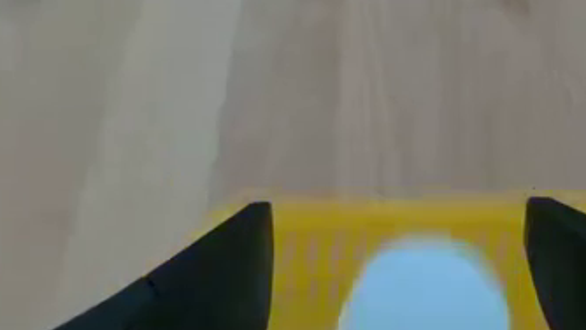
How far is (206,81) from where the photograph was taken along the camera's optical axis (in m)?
0.248

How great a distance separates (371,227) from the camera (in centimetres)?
21.2

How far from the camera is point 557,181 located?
0.722ft

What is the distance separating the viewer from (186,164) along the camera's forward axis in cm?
22.8

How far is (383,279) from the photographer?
0.131m

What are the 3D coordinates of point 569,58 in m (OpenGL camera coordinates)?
(0.128, 0.049, -0.250)

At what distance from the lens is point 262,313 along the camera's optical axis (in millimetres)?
97

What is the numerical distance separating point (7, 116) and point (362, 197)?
14.8 centimetres

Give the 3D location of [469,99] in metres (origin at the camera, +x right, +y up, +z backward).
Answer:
(0.077, 0.028, -0.240)

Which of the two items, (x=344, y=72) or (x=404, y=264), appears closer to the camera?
(x=404, y=264)

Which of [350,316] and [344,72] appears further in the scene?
[344,72]

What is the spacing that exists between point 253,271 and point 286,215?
0.124m

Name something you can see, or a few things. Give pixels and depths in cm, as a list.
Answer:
- yellow basket wall (323, 243): 20.8 cm

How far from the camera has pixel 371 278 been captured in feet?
0.433

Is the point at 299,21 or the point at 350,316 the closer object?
the point at 350,316

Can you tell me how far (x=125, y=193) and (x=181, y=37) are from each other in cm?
7.9

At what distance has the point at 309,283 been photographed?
0.200m

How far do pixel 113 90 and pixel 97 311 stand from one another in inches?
7.53
